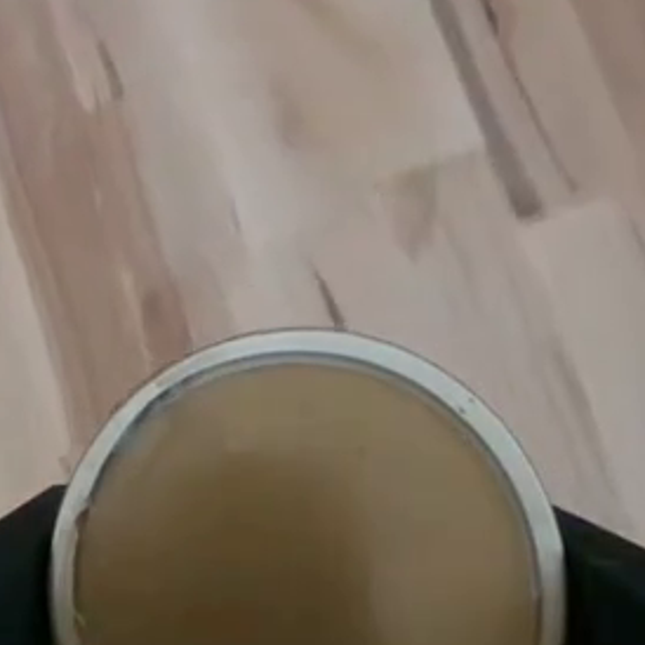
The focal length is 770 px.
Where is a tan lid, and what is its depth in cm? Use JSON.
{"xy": [307, 580], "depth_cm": 8.4}
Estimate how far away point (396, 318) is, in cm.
26.3
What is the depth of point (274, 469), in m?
0.09
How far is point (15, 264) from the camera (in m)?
0.29
